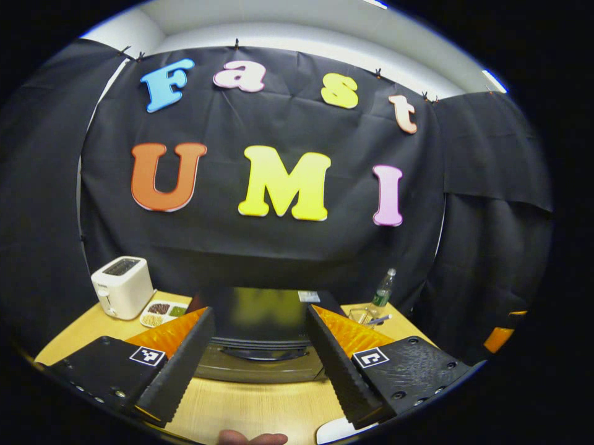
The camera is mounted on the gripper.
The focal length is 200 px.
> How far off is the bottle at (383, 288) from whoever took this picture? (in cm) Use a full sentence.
From the viewpoint of this photo, the bottle at (383, 288) is 57.8 cm away.
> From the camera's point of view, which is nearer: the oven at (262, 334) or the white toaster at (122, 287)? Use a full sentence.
Comparing the oven at (262, 334) and the white toaster at (122, 287), the smaller distance from the camera belongs to the oven.
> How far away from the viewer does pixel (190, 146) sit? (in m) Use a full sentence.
Pixel (190, 146) has a depth from the camera of 0.579 m.
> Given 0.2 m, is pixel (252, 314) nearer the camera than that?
no
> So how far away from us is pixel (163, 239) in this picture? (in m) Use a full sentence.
The camera is separated from pixel (163, 239) by 0.582 m.
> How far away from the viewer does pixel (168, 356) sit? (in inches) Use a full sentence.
Seen from the camera, pixel (168, 356) lies at a depth of 2.3 in.
